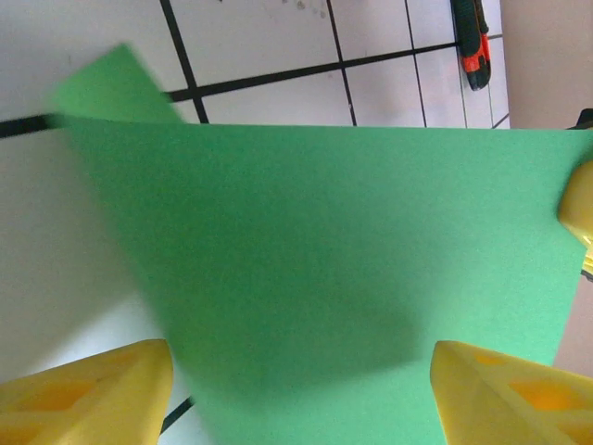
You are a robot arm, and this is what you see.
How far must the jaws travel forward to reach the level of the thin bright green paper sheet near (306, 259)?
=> The thin bright green paper sheet near (306, 259): 8 millimeters.
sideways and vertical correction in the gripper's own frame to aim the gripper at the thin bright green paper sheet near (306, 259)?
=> Aligning the claw with the thin bright green paper sheet near (306, 259) in the end effector's frame takes 1 millimeter to the right and 25 millimeters up.
